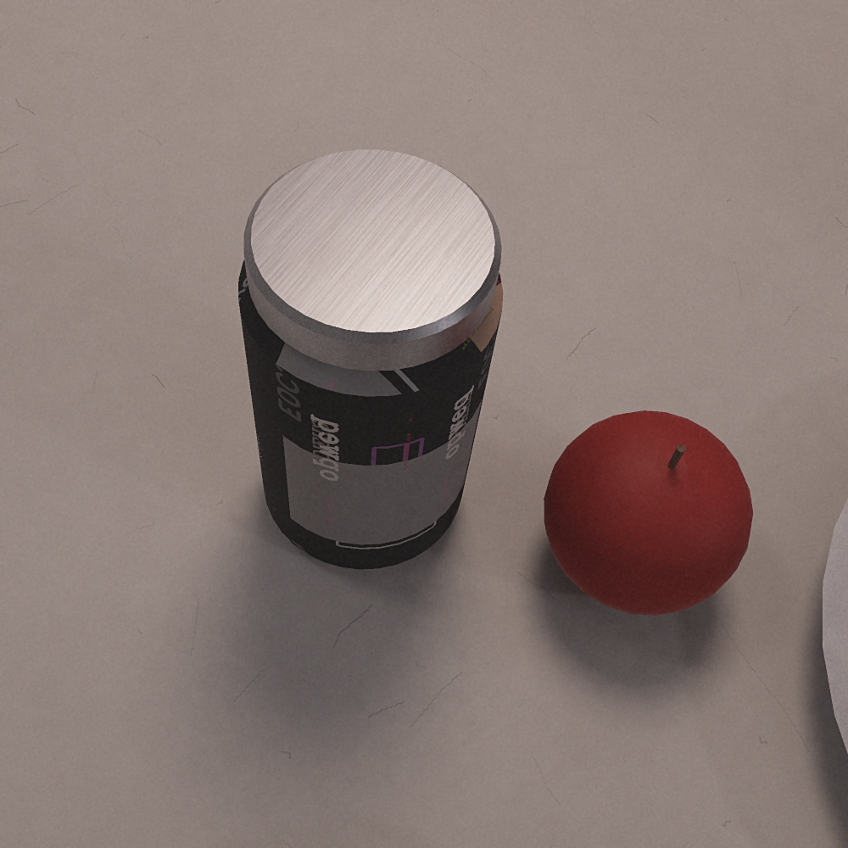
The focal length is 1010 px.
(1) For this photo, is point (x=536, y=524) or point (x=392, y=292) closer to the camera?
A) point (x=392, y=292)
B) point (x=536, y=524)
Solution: A
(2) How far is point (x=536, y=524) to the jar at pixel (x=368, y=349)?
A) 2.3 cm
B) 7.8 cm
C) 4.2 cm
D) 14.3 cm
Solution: D
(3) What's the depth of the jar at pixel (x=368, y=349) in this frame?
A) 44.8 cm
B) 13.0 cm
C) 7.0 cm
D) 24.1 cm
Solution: D
